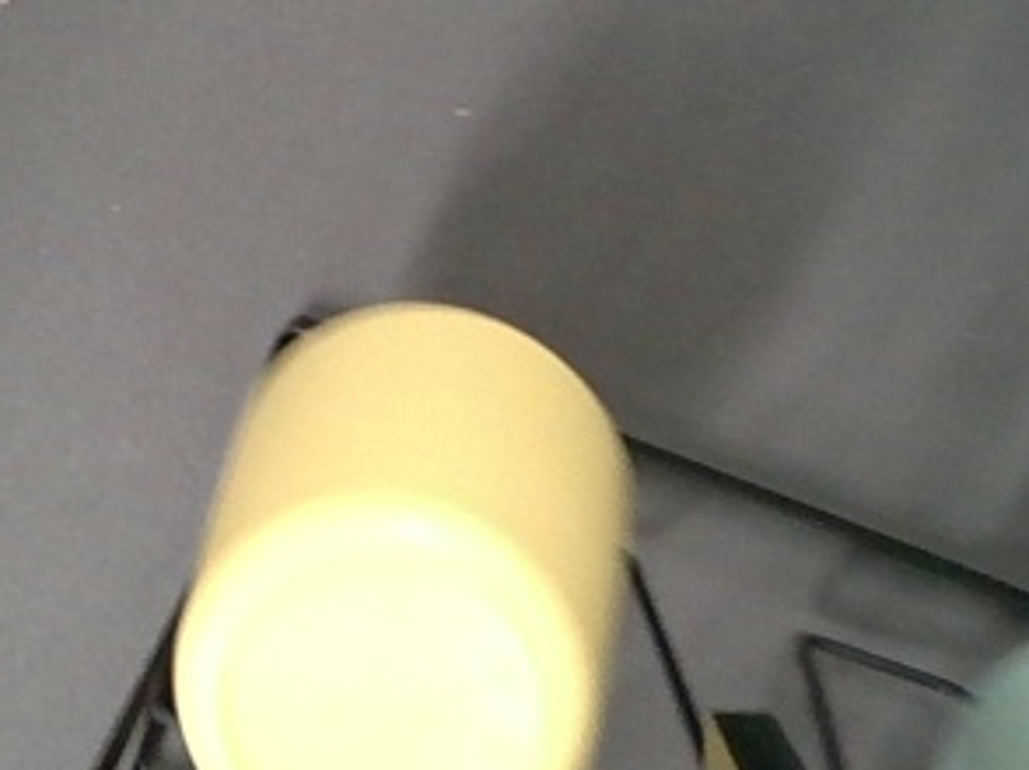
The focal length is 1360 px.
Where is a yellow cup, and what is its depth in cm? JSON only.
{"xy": [397, 645], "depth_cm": 18.1}
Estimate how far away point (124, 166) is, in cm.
32.9
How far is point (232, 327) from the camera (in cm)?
33.3
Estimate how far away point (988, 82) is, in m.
0.314
